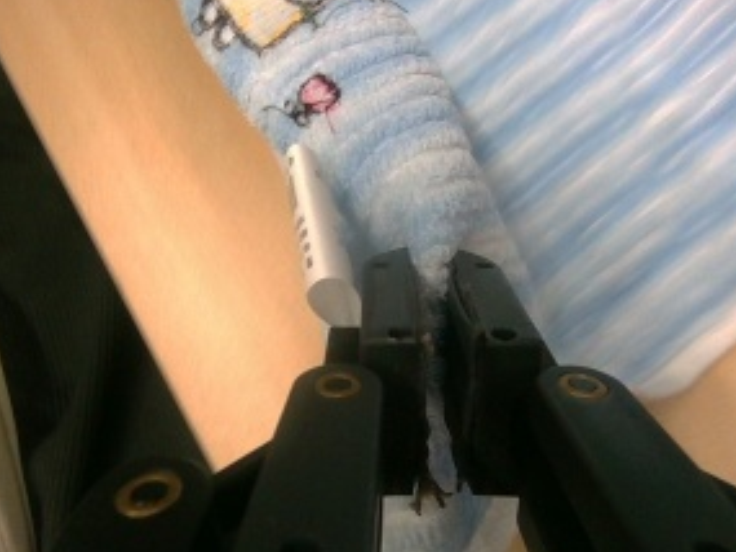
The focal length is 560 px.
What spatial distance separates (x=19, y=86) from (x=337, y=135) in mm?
138

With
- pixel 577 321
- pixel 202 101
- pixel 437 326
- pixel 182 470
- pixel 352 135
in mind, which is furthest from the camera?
pixel 202 101

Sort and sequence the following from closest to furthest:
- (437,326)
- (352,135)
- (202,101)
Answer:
(437,326)
(352,135)
(202,101)

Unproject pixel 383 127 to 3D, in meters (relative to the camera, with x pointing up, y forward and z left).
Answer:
(0.033, 0.125, -0.003)

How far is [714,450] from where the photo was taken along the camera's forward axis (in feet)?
0.46

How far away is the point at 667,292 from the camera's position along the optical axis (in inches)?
5.90

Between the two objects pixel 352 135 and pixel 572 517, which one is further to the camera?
pixel 352 135

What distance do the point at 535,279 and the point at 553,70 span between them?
0.217 ft

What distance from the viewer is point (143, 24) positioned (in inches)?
7.67

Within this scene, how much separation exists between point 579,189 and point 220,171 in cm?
10.8

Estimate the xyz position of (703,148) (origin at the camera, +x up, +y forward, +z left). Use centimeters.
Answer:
(3.7, 15.8, -9.6)

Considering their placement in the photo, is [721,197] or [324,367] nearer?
[324,367]

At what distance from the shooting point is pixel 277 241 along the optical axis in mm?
168

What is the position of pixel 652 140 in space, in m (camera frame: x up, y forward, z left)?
(0.039, 0.161, -0.082)

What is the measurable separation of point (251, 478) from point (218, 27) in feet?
0.43

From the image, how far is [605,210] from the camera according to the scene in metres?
0.16

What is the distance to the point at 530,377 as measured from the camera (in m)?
0.08

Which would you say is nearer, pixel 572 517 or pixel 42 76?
pixel 572 517

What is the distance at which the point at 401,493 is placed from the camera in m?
0.08

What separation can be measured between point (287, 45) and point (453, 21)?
0.219 ft

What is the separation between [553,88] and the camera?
16.8cm

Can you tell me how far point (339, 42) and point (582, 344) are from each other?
0.325 ft

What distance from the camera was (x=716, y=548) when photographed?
4.8 cm
